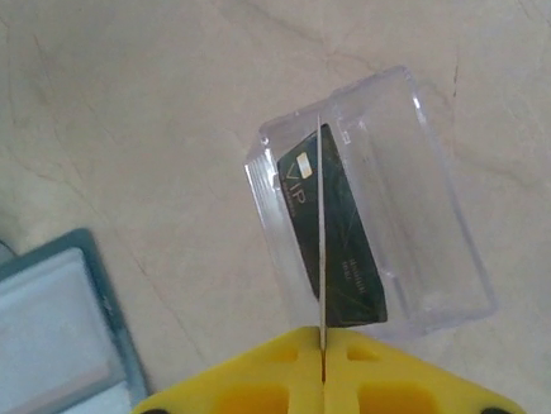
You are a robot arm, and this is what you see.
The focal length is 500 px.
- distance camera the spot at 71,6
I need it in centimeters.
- 29.2 cm.
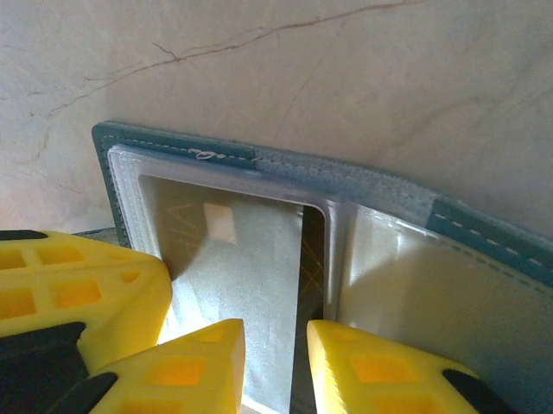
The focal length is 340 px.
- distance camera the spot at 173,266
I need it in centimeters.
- 10.8 cm.
